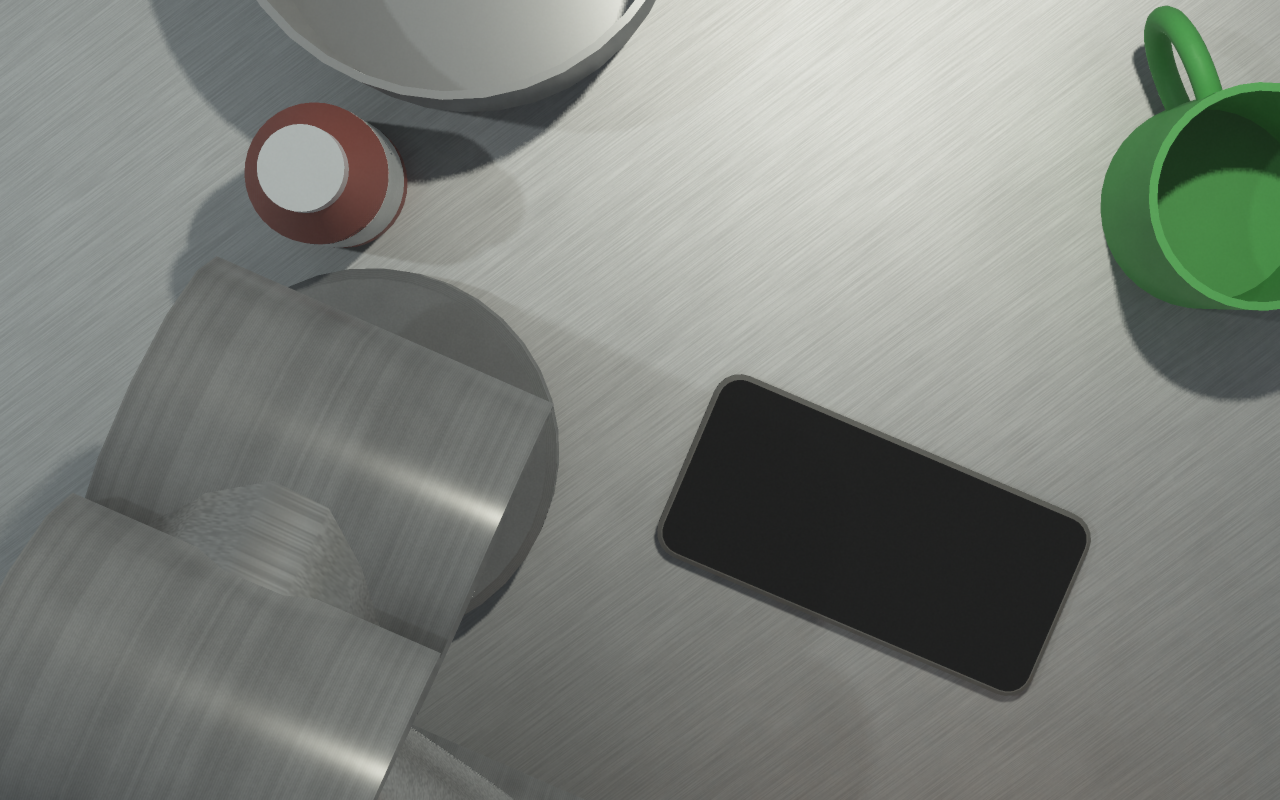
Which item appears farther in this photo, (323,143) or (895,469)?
(895,469)

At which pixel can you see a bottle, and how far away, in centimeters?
[325, 176], 84.6 centimeters

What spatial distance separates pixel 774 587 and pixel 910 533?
57mm

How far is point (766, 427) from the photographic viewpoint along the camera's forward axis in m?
0.961

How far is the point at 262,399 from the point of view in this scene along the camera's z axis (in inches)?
29.05

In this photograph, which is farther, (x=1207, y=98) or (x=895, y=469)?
(x=895, y=469)

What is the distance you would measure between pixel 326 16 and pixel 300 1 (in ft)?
0.038

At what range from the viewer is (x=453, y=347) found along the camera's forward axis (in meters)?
0.933

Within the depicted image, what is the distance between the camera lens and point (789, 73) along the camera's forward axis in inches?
37.93

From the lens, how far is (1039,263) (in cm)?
96.6

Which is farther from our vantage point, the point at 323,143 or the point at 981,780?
the point at 981,780

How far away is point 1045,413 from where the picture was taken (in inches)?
38.15

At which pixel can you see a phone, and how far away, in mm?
[873,535], 963 mm

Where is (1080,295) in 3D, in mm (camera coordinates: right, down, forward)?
(173, -41, 967)

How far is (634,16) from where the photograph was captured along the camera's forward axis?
876 mm

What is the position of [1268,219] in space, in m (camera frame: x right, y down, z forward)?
(0.245, -0.070, 0.961)

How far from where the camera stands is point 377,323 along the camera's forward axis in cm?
93.3

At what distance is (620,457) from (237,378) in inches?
10.18

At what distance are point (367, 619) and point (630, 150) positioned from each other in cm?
29.1
